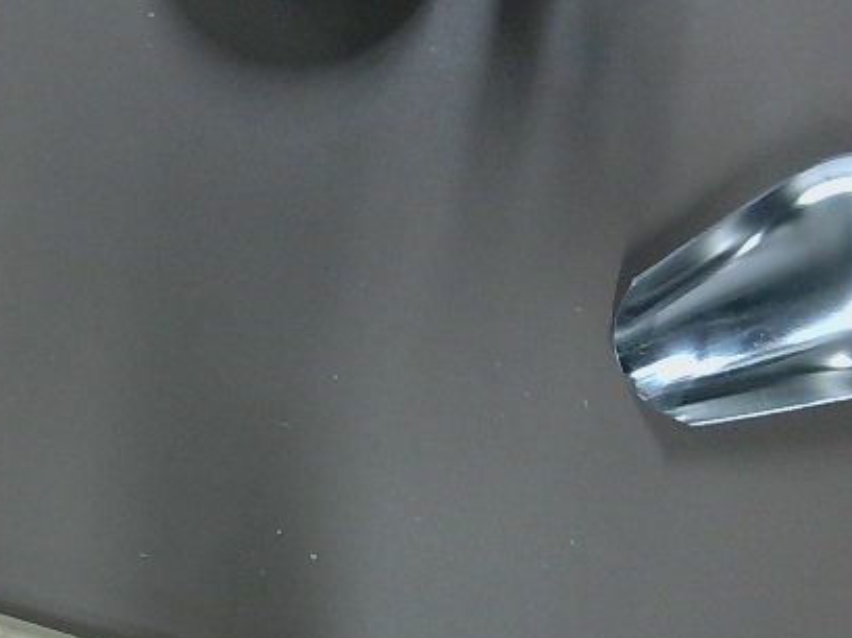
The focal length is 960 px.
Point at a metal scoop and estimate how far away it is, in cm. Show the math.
Position in the image: (844, 286)
Edges: (785, 180), (840, 399)
Span in pixels = sqrt((840 - 785)**2 + (399 - 180)**2) = 226 px
Real span ~ 9.5 cm
Distance from the camera = focal length * real span / span in pixels = 960 * 9.5 / 226 = 40.4 cm
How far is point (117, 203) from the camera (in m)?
0.453
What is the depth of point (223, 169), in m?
0.451
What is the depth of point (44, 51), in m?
0.455
